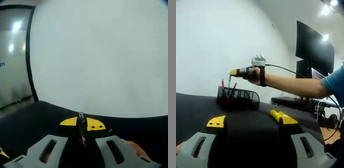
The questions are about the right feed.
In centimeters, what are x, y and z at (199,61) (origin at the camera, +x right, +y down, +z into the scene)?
(-41.9, -16.5, 37.3)

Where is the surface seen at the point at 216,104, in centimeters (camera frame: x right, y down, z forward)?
(-22.7, 11.1, 32.9)

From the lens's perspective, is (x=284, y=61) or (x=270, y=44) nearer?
(x=270, y=44)

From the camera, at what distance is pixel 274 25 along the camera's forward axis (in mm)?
1304

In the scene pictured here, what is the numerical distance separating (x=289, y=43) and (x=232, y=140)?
244.8 cm

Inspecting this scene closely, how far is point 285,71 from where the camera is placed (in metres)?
1.851

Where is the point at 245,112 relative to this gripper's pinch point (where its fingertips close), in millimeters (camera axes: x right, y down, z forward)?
(-51, 85, 203)

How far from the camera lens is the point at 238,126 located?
18.7cm

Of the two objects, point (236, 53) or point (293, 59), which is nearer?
point (236, 53)

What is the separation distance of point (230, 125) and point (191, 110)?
164 millimetres

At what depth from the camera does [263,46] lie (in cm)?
98.5

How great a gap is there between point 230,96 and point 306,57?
24.69 inches

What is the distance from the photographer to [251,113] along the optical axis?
32.5cm

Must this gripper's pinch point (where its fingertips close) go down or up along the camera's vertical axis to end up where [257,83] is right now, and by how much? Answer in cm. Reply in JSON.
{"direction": "up", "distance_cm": 5.5}

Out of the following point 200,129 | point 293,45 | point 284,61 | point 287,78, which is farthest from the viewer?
point 293,45

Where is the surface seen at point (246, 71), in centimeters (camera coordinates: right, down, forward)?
(-6.3, -5.7, 33.3)

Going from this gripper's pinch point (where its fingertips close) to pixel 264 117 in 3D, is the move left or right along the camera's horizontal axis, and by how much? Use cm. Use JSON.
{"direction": "right", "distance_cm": 3.9}

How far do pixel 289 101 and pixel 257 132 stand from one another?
1128 mm

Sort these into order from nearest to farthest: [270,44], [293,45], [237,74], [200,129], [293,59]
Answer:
1. [200,129]
2. [237,74]
3. [270,44]
4. [293,45]
5. [293,59]

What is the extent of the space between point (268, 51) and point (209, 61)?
91.1cm

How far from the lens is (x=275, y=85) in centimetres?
31.6

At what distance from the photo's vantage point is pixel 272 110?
347 mm

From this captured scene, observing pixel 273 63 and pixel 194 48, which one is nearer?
pixel 194 48

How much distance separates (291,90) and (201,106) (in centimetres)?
39.5

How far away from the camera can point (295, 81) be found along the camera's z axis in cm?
28.3

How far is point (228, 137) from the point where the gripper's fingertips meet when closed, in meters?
0.087

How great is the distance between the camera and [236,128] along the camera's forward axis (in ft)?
0.562
